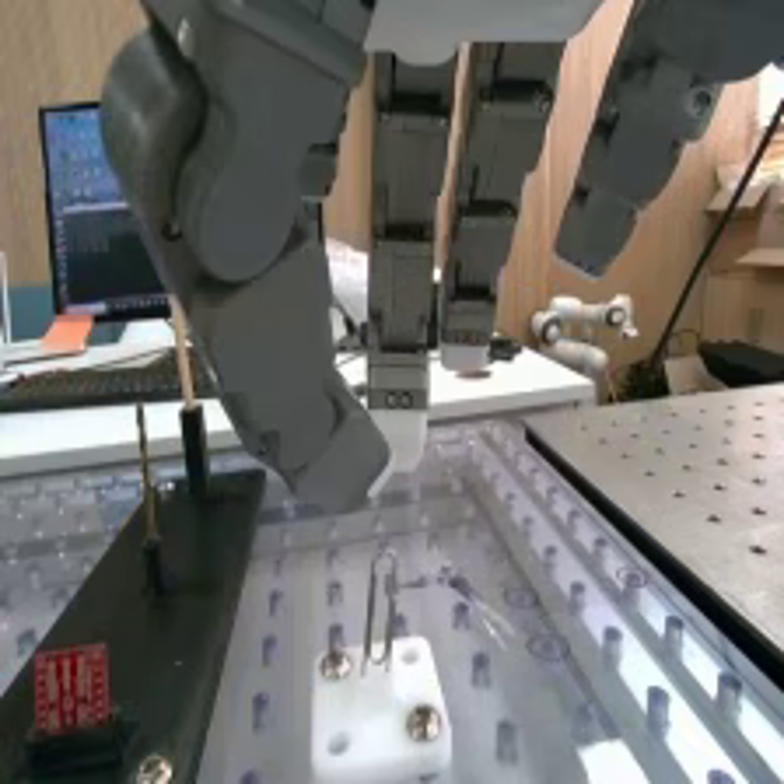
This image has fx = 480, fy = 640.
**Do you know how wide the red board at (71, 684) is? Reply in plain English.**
The width across the red board at (71, 684) works out to 19 mm.

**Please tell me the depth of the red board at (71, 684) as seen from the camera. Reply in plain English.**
From the viewpoint of this photo, the red board at (71, 684) is 137 mm away.

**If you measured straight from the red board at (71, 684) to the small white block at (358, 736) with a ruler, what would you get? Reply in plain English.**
Going straight from the red board at (71, 684) to the small white block at (358, 736) covers 83 mm.

